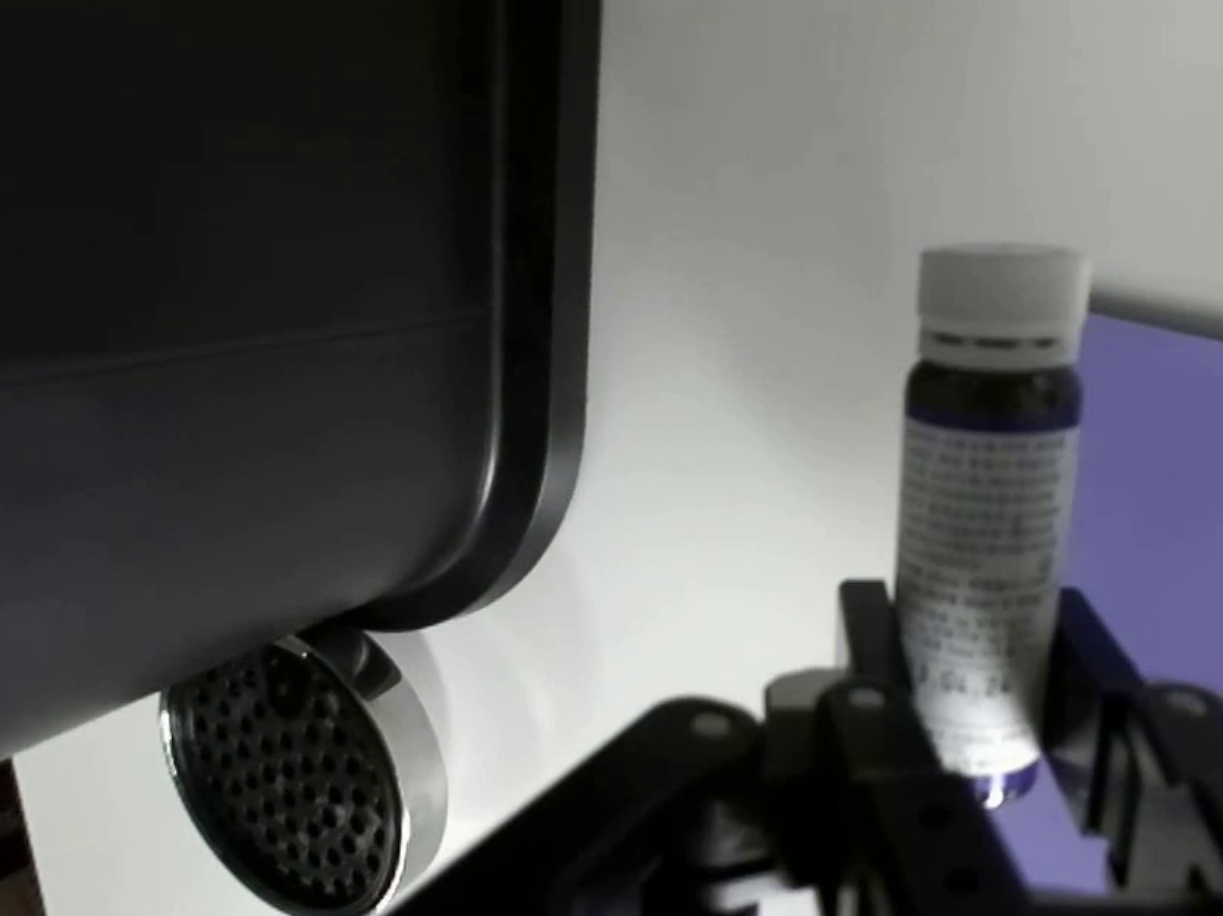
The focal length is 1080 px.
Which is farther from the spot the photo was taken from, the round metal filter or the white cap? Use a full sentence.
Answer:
Of the round metal filter and the white cap, the one farther from the camera is the round metal filter.
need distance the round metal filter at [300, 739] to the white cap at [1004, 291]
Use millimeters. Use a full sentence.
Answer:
The round metal filter at [300, 739] and the white cap at [1004, 291] sit about 229 mm from each other.
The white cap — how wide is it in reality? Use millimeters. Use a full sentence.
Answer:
In reality, the white cap is 21 mm wide.
